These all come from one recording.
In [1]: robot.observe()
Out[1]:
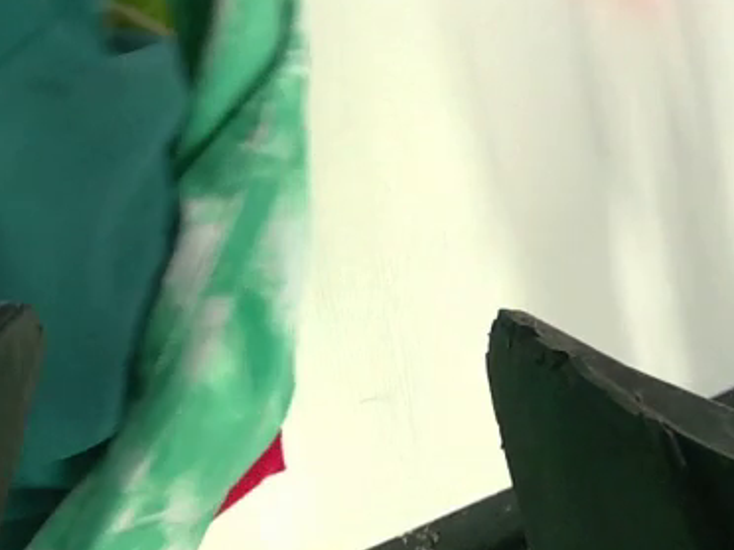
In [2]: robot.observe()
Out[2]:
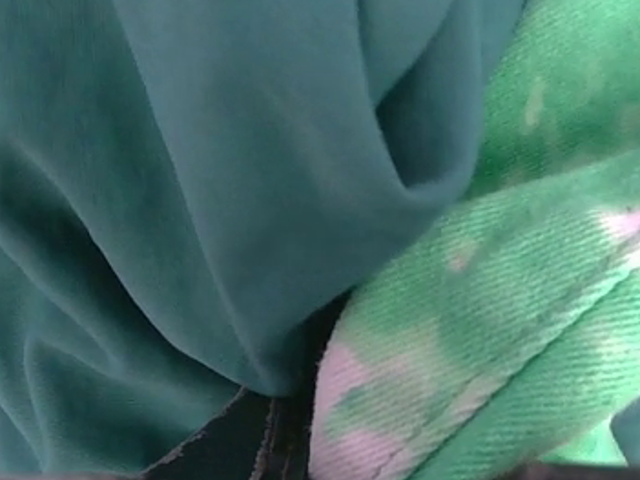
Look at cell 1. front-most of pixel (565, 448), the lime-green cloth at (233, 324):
Pixel (565, 448)
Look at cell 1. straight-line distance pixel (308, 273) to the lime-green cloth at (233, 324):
0.18 m
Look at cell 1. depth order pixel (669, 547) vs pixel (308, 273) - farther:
Pixel (308, 273)
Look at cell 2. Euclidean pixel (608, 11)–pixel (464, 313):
0.04 m
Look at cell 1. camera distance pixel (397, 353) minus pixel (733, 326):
-0.19 m
